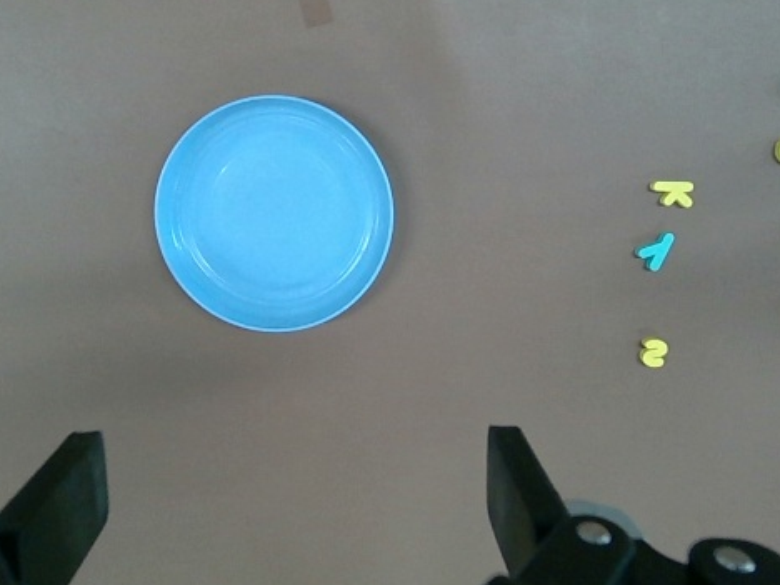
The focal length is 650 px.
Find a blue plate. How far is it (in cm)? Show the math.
Location: (274, 205)
Edges: (155, 213), (392, 213)
Size in the image = 392 − 155 = 237 px
Physical size ≈ 19.7 cm
Depth = focal length × physical size ÷ size in the image = 650 × 19.7 ÷ 237 = 54.0 cm
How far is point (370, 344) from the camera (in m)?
0.570
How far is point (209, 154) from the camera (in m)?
0.544
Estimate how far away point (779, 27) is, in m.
0.531
